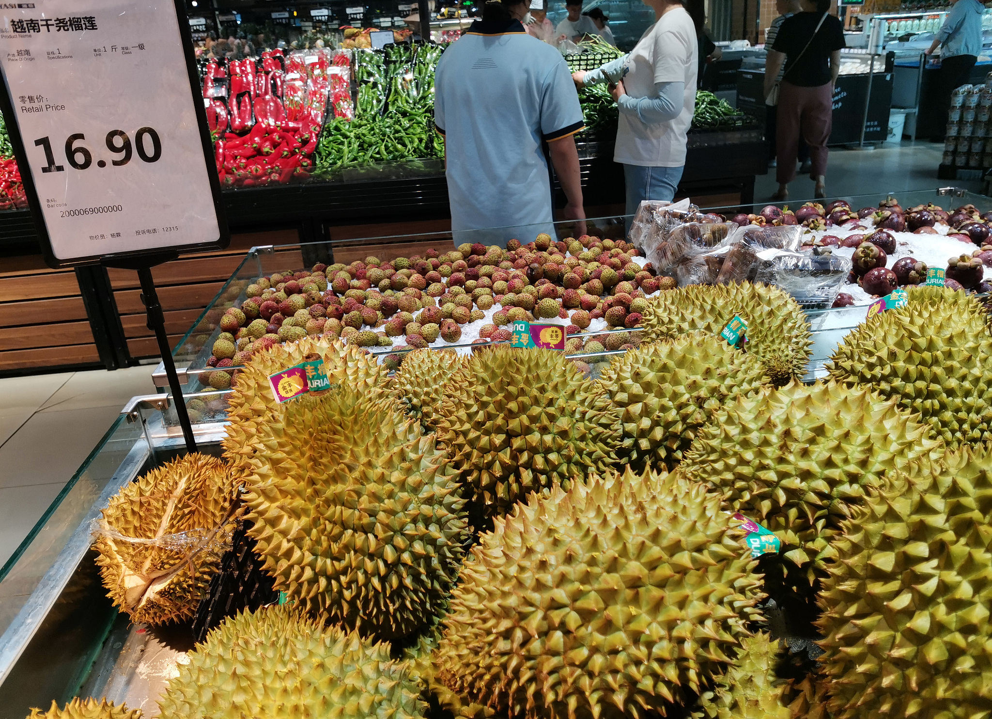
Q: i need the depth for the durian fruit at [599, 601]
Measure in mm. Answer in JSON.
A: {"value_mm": 636}
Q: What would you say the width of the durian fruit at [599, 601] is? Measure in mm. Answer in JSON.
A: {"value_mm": 184}
